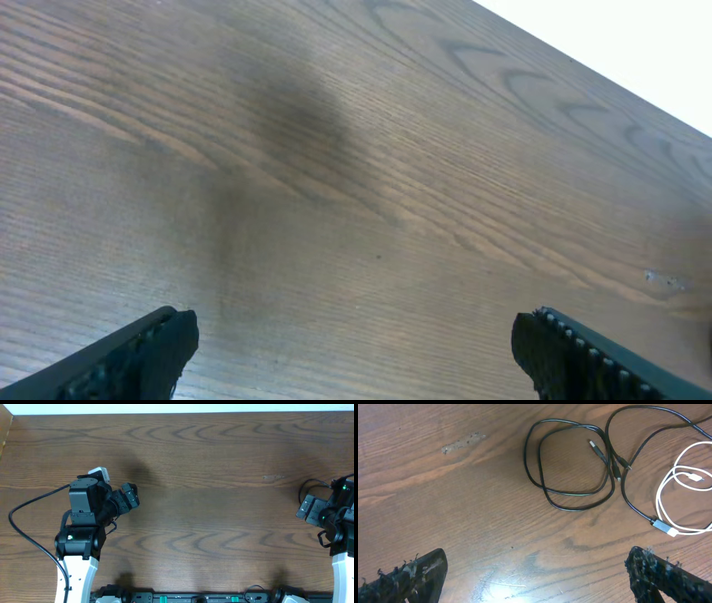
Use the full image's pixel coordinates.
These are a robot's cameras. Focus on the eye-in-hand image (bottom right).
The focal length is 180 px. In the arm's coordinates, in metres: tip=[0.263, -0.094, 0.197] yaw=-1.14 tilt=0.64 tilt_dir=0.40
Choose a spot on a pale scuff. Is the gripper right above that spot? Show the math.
Pale scuff: at (460, 441)
Going straight down, the gripper lands at: (530, 550)
Offset right in the image ≈ -0.128 m
Offset up in the image ≈ 0.188 m
Image right, in the arm's axes = (cos(yaw), sin(yaw)) = (cos(-1.14), sin(-1.14)) = (0.418, -0.909)
Image up, in the arm's axes = (-sin(yaw), cos(yaw)) = (0.909, 0.418)
Move = offset right × image right + offset up × image up = -0.128 × (0.418, -0.909) + 0.188 × (0.909, 0.418) = (0.117, 0.195) m
Goal = tip + move = (0.263, -0.094) + (0.117, 0.195) = (0.380, 0.101) m
Length of the move = √(0.117² + 0.195²) = 0.227 m
Lined up (within 0.02 m)? 0.227 ≥ 0.02, so no
